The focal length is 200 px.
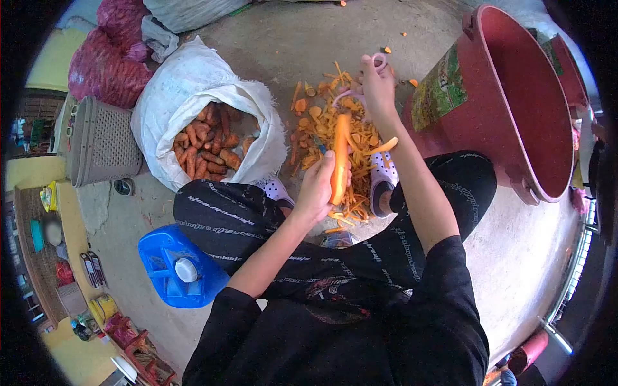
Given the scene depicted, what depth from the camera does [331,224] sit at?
732mm

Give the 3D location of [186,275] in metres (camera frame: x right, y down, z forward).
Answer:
(-0.337, 0.224, 0.428)

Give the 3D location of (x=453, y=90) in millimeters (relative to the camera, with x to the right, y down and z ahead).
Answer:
(286, -206, 278)

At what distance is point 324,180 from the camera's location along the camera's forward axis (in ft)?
1.015

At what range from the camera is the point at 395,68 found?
24.43 inches

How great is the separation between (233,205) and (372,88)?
1.074 ft

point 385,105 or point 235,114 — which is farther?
point 235,114

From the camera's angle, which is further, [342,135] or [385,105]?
[342,135]

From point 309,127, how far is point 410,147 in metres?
0.487

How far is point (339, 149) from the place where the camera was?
31.3cm

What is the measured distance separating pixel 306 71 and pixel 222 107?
364 millimetres

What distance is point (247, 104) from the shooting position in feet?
1.817

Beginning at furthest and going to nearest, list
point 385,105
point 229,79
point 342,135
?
point 229,79, point 342,135, point 385,105

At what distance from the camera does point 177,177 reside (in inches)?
23.04

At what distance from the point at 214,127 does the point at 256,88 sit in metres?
0.245

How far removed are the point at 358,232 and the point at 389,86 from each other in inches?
22.49

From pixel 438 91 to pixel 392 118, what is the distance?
0.737ft

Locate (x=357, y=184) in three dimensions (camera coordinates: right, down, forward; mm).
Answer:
(165, -31, 677)

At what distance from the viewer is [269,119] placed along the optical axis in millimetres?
586

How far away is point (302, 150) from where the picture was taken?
711 mm

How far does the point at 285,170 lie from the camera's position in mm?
727

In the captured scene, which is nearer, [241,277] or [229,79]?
[241,277]

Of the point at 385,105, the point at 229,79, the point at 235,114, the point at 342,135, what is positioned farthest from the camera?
the point at 235,114
